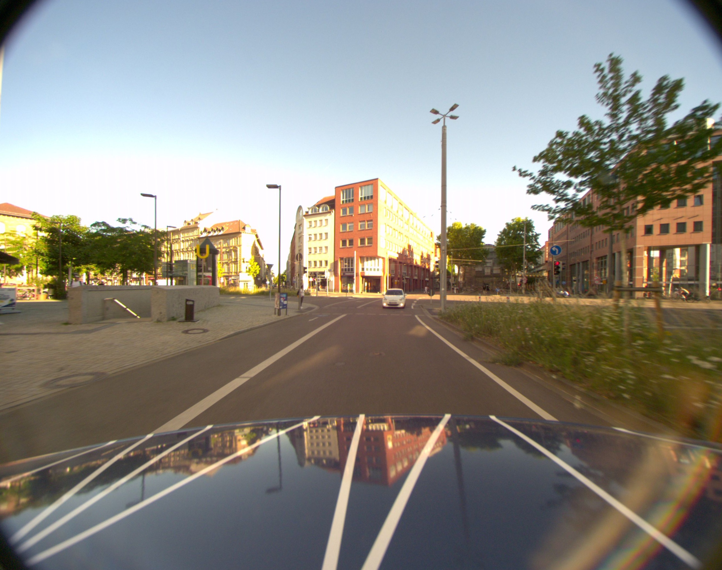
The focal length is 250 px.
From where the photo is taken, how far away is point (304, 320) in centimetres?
1361

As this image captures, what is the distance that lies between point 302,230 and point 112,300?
49.8 m

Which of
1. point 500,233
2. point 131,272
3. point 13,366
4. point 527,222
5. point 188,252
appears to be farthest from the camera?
point 188,252

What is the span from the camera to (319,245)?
55.1m

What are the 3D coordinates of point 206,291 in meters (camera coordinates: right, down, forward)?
(-9.36, 0.25, 15.19)

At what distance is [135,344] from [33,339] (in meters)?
2.87

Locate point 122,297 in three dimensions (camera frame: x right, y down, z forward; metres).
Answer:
(-10.60, 0.43, 11.19)

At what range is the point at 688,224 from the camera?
30731 mm

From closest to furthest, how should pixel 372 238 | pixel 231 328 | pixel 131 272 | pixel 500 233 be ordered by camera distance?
pixel 231 328 < pixel 131 272 < pixel 372 238 < pixel 500 233

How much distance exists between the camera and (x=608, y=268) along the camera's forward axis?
40624 millimetres

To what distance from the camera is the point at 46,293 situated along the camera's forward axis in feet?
68.5

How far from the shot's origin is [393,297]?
19595 millimetres

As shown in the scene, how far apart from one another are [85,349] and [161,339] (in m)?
1.65

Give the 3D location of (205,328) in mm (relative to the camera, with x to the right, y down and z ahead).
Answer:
(-5946, 1550, 9581)

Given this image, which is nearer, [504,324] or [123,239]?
[504,324]

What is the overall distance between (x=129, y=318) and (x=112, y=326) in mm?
3092

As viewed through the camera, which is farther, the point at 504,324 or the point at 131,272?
the point at 131,272

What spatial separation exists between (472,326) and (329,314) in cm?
1060

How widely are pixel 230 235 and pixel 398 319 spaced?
6968 centimetres

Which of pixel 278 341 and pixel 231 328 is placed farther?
pixel 231 328

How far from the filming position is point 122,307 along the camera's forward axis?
11247 millimetres

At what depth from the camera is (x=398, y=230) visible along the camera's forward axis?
194ft

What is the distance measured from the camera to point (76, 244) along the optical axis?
26.6 metres
